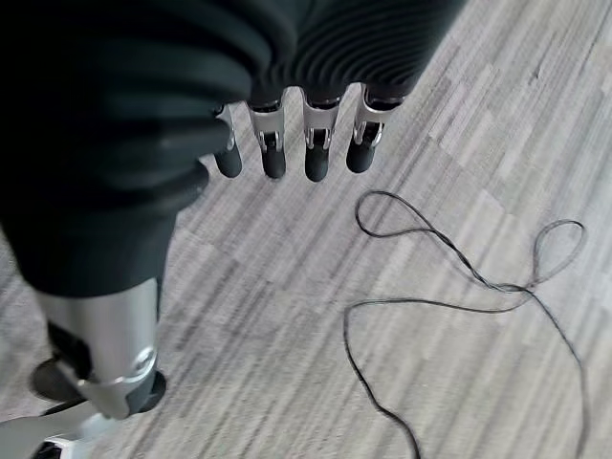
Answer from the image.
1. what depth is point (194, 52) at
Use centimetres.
Approximately 5.0 centimetres.
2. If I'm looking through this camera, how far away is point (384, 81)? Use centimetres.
Approximately 8.9 centimetres.
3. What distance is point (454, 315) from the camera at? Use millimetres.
Approximately 624 millimetres.
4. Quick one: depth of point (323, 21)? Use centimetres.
Approximately 6.4 centimetres.
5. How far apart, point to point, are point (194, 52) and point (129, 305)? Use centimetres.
Approximately 5.1 centimetres.
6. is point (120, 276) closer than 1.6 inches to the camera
No.
